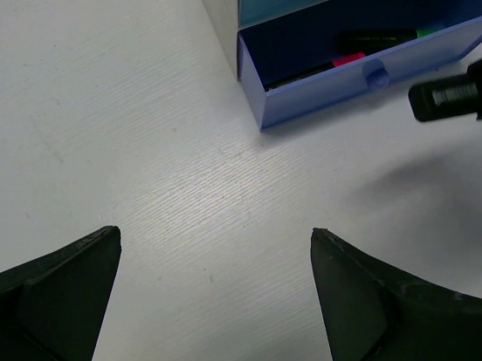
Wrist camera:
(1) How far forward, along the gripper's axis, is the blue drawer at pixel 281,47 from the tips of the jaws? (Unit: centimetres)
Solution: 26.3
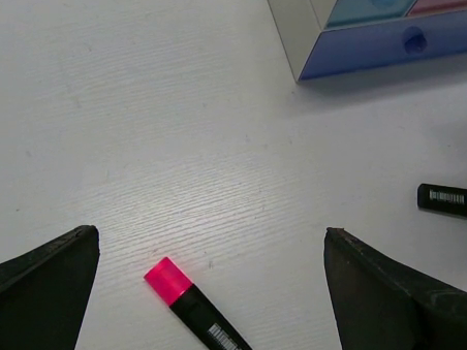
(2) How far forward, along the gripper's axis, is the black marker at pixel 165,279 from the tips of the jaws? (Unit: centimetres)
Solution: 6.9
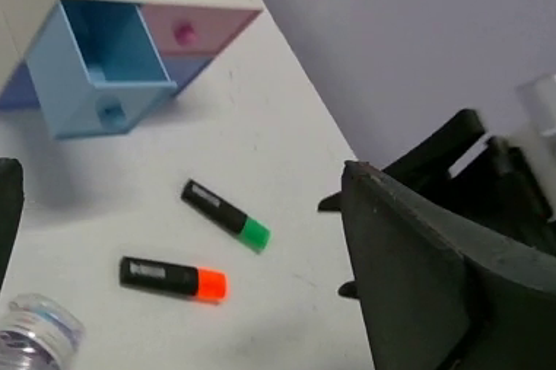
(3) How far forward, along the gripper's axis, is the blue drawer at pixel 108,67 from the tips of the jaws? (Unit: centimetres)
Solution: 25.9
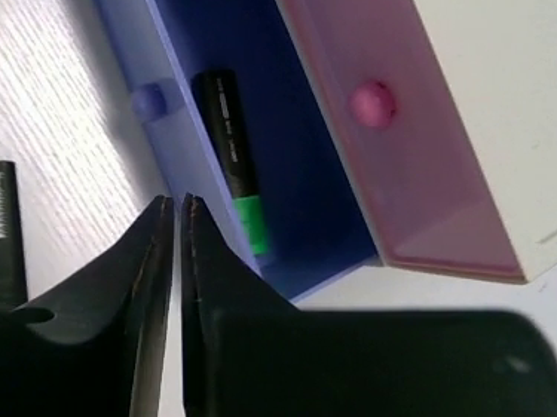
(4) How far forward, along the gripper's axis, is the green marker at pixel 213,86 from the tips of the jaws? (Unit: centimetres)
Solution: 15.1
